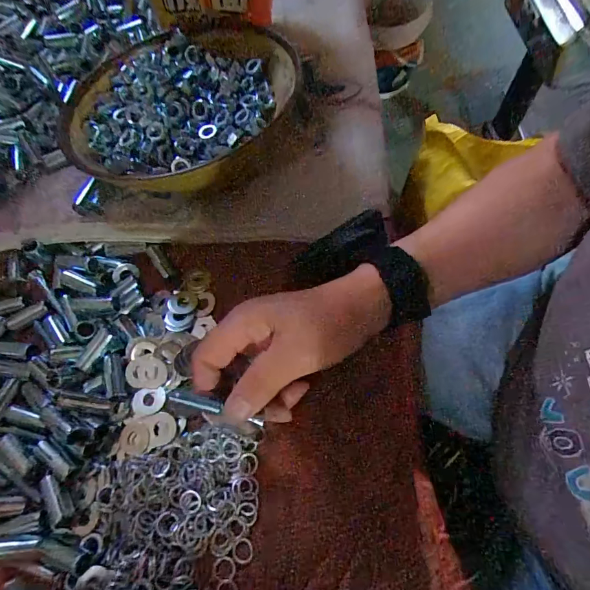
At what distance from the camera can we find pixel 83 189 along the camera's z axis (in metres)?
0.32

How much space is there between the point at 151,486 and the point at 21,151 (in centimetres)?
32.5

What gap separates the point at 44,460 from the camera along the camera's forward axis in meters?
0.27

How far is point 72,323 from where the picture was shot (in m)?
0.31

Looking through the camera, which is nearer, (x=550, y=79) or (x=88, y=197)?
(x=88, y=197)

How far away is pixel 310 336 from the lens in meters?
0.24

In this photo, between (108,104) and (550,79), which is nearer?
(108,104)

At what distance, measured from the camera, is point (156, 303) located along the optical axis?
1.053 feet

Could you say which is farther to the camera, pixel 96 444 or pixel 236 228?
pixel 236 228

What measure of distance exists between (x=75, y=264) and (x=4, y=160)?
14.2 centimetres

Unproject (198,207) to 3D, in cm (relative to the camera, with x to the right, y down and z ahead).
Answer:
(-8.0, -7.2, 32.8)

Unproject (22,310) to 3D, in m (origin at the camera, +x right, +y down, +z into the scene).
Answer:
(-0.221, 0.012, 0.323)

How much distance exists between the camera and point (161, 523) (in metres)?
0.25

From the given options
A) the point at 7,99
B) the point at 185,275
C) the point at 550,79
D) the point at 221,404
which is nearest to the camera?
the point at 221,404

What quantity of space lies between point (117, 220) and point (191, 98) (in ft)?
0.41

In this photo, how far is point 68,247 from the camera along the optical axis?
332 millimetres

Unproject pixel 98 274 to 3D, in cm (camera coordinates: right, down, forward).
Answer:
(-15.9, -1.7, 32.3)

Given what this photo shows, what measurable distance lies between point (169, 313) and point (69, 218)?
0.12 meters

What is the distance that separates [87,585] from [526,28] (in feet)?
2.87

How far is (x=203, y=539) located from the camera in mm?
247

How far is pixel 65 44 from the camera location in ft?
1.39

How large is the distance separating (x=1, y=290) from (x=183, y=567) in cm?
25.8

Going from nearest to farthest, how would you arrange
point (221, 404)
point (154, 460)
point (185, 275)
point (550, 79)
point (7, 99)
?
point (221, 404) < point (154, 460) < point (185, 275) < point (7, 99) < point (550, 79)
